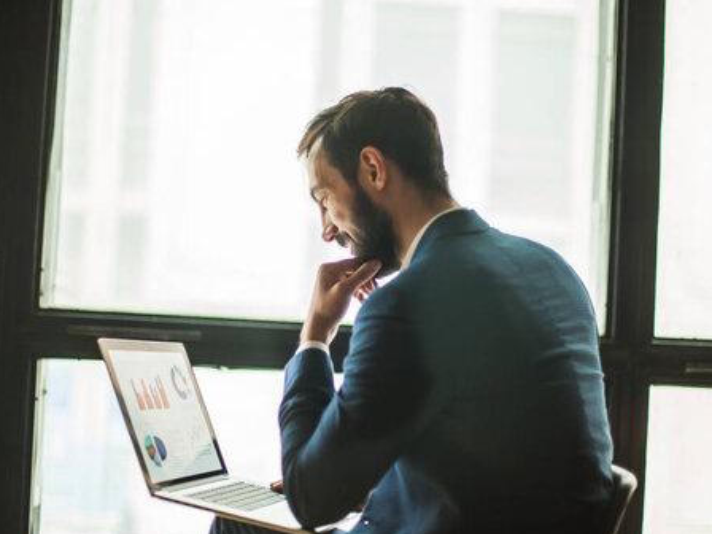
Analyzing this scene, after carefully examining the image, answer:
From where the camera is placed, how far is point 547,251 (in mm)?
1211

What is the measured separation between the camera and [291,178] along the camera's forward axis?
77.1 inches

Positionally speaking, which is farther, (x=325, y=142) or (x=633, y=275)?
(x=633, y=275)

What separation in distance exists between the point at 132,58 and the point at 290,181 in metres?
0.49

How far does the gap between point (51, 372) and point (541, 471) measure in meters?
1.31

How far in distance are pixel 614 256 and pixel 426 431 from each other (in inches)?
40.2

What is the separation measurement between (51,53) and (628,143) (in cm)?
142

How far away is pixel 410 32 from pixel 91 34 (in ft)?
2.59

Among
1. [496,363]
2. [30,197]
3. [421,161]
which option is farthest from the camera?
[30,197]

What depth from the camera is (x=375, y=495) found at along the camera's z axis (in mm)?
1263

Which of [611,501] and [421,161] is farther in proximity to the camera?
[421,161]

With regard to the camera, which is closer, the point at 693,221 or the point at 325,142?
the point at 325,142

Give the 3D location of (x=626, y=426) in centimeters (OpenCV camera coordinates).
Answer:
(66, 39, 191)

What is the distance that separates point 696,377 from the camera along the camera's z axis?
1.92 meters

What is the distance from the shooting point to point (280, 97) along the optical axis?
196 centimetres

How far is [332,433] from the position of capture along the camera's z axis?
1.10 metres

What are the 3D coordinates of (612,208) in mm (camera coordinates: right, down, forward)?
(636, -144, 1936)

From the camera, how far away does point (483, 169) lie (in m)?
1.97

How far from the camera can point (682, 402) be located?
77.3 inches

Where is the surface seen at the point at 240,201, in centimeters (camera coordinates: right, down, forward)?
(-29, -16, 196)

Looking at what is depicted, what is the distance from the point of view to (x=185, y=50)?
195 centimetres

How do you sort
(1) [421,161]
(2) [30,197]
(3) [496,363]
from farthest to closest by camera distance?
(2) [30,197] > (1) [421,161] > (3) [496,363]

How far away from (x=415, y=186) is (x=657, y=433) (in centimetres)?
105
